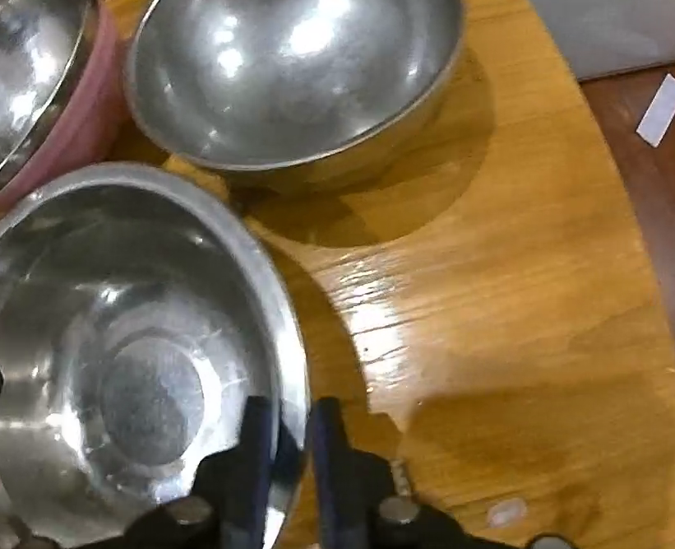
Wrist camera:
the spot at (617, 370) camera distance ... 148 millimetres
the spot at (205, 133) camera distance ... 149 millimetres
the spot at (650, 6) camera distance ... 652 millimetres
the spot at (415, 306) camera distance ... 168 millimetres
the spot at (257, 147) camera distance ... 149 millimetres
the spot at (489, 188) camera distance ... 172 millimetres
